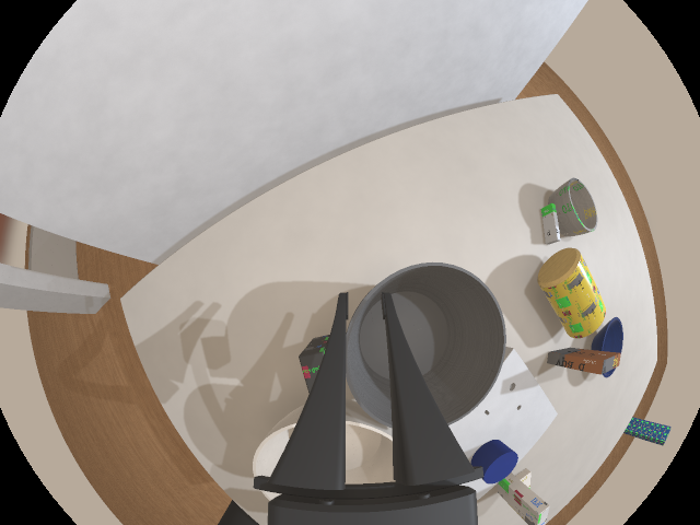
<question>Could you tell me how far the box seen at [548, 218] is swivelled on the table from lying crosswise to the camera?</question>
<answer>approximately 84 degrees</answer>
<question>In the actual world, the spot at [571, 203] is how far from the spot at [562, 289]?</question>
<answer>approximately 13 centimeters</answer>
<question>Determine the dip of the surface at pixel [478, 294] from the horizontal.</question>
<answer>approximately 86 degrees</answer>
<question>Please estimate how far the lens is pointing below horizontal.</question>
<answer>approximately 80 degrees</answer>
